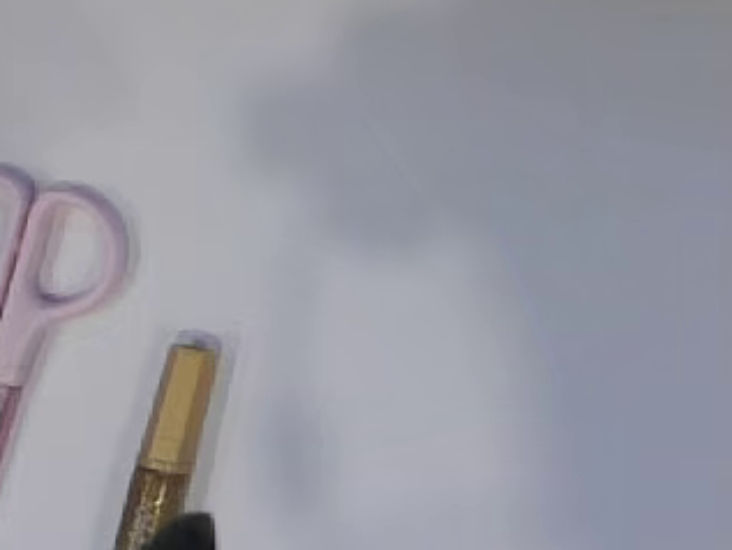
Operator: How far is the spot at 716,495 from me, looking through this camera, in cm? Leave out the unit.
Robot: 29.5
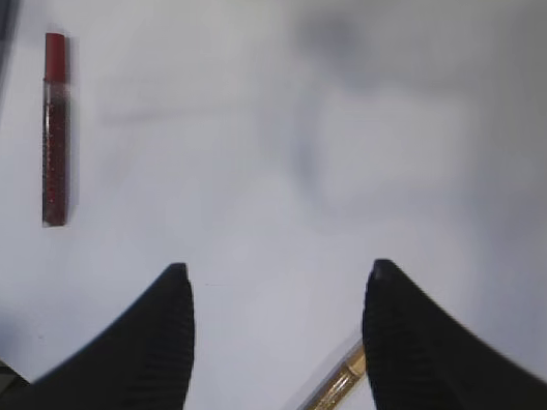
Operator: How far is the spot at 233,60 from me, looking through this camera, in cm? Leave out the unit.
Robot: 32.9
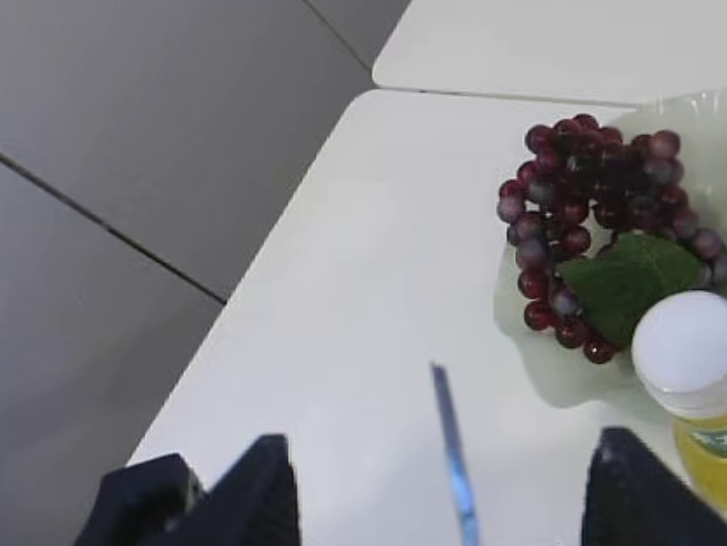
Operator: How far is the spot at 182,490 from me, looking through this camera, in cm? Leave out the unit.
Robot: 18.9
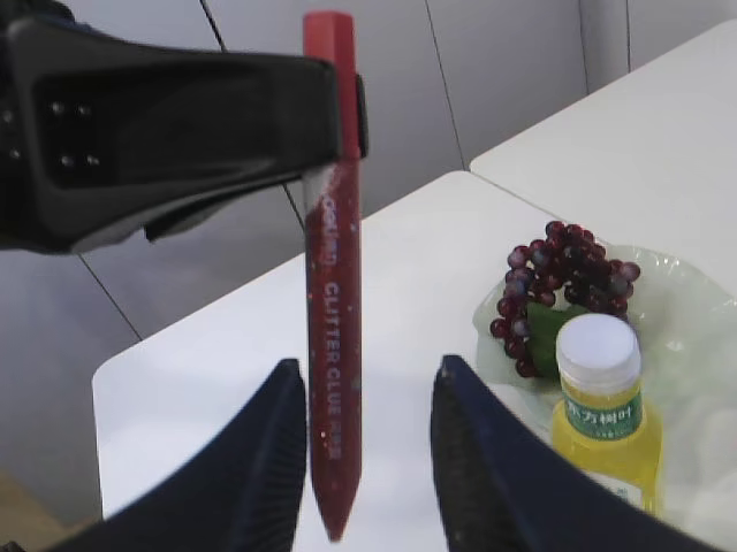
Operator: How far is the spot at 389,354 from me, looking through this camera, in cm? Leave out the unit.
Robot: 62.4
